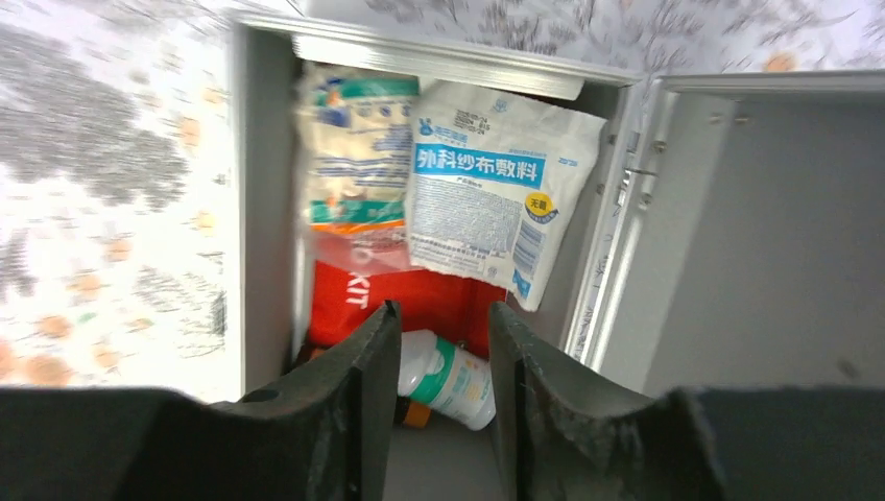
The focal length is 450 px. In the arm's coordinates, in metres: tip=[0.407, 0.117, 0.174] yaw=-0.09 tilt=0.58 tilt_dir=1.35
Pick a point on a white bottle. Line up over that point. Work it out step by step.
White bottle: at (444, 375)
Where the gripper would land: (429, 227)
Error right in the picture: about 0.008 m
Error up in the picture: about -0.097 m
Picture right, in the arm's axes = (cos(yaw), sin(yaw)) = (cos(-0.09), sin(-0.09)) = (0.996, -0.090)
Picture up, in the arm's axes = (-sin(yaw), cos(yaw)) = (0.090, 0.996)
Move = error right * picture right + error up * picture up = 0.008 * (0.996, -0.090) + (-0.097) * (0.090, 0.996) = (-0.001, -0.097) m
Goal = tip + move = (0.407, 0.117) + (-0.001, -0.097) = (0.406, 0.020) m
Distance to move = sqrt((-0.001)^2 + (-0.097)^2) = 0.097 m
Lined up before the move (within 0.02 m)? 0.097 >= 0.02, so no
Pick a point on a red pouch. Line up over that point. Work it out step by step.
Red pouch: at (447, 302)
Where the gripper would land: (429, 227)
Error right in the picture: about 0.012 m
Error up in the picture: about -0.059 m
Picture right, in the arm's axes = (cos(yaw), sin(yaw)) = (cos(-0.09), sin(-0.09)) = (0.996, -0.090)
Picture up, in the arm's axes = (-sin(yaw), cos(yaw)) = (0.090, 0.996)
Move = error right * picture right + error up * picture up = 0.012 * (0.996, -0.090) + (-0.059) * (0.090, 0.996) = (0.007, -0.060) m
Goal = tip + move = (0.407, 0.117) + (0.007, -0.060) = (0.414, 0.057) m
Distance to move = sqrt(0.007^2 + (-0.060)^2) = 0.060 m
Lined up before the move (within 0.02 m)? 0.060 >= 0.02, so no
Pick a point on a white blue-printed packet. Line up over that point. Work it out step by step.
White blue-printed packet: at (505, 146)
Where the gripper would land: (429, 227)
Error right in the picture: about 0.036 m
Error up in the picture: about 0.047 m
Picture right, in the arm's axes = (cos(yaw), sin(yaw)) = (cos(-0.09), sin(-0.09)) = (0.996, -0.090)
Picture up, in the arm's axes = (-sin(yaw), cos(yaw)) = (0.090, 0.996)
Move = error right * picture right + error up * picture up = 0.036 * (0.996, -0.090) + 0.047 * (0.090, 0.996) = (0.040, 0.044) m
Goal = tip + move = (0.407, 0.117) + (0.040, 0.044) = (0.447, 0.161) m
Distance to move = sqrt(0.040^2 + 0.044^2) = 0.059 m
Lined up before the move (within 0.02 m)? 0.059 >= 0.02, so no
